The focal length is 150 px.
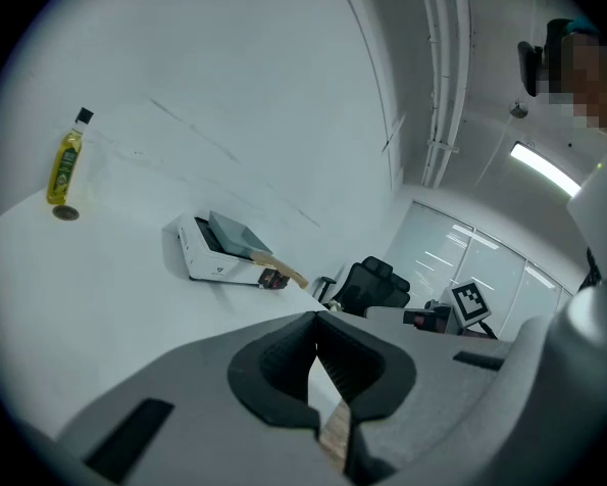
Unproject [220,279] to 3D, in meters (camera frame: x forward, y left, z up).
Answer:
(0.350, 0.200, -0.088)

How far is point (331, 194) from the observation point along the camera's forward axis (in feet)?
3.169

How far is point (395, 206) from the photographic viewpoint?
89.37 inches

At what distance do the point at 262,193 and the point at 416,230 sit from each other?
2398 millimetres

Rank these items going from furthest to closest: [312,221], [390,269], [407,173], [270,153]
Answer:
[407,173] > [390,269] > [312,221] > [270,153]

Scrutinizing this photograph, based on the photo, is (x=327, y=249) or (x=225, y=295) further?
(x=327, y=249)

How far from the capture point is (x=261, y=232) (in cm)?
71.2

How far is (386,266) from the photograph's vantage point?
5.024ft

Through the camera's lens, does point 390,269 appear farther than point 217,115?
Yes

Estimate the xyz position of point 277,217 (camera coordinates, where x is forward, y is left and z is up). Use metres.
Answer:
(0.744, 0.125, 0.122)

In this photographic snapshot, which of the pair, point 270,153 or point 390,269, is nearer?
point 270,153

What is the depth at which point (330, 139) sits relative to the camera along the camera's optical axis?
0.729 m

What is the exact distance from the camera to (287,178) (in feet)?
2.193

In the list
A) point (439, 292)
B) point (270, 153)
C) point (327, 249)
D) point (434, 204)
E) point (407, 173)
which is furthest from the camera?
point (407, 173)

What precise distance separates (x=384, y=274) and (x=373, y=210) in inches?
29.37

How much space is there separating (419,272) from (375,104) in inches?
85.66

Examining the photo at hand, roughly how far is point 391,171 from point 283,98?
1.664m

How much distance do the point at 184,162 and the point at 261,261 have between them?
37.9 cm

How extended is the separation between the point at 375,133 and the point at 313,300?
131.5cm

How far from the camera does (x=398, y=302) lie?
71.04 inches

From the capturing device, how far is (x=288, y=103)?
1.576ft

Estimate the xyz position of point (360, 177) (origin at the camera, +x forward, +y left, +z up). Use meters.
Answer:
(1.140, -0.459, 0.534)

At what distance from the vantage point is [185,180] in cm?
39.3
